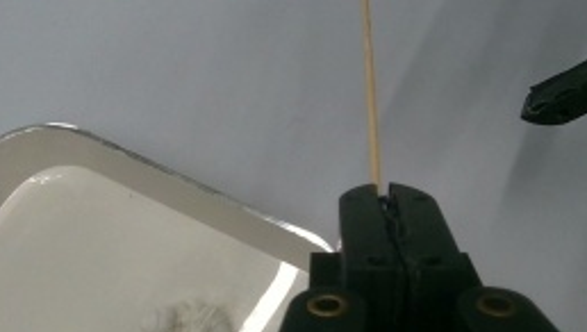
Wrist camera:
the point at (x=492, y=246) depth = 16.8 cm.
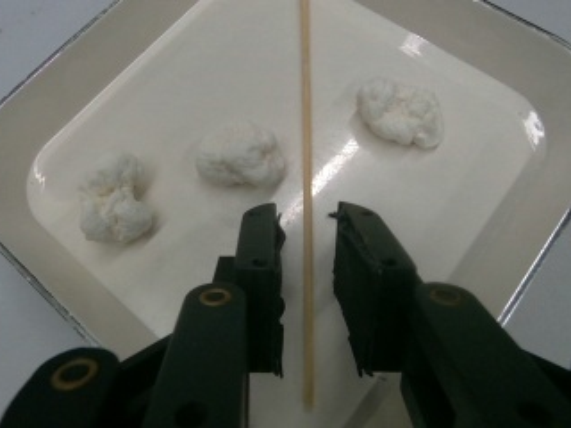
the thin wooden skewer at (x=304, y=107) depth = 13.2 cm.
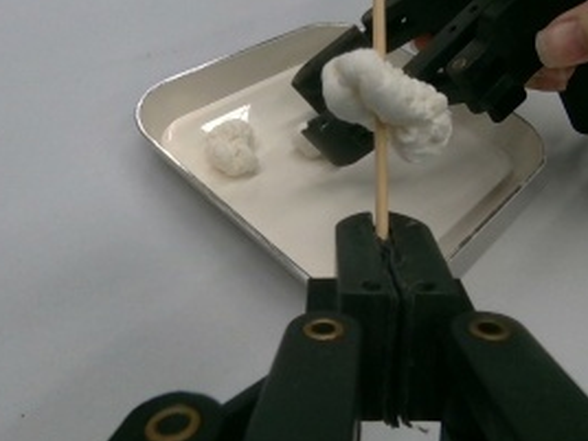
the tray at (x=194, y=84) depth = 23.4 cm.
